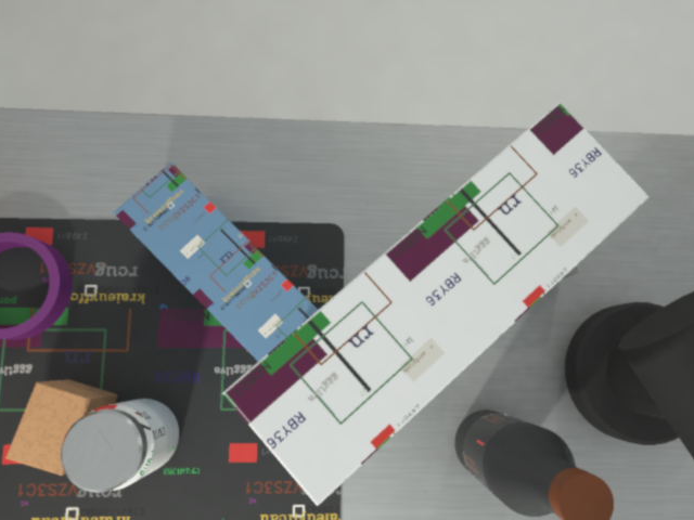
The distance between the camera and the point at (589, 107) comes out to 144 centimetres.
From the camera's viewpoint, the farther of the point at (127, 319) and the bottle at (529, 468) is the point at (127, 319).
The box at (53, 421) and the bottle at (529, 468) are 36 centimetres apart.
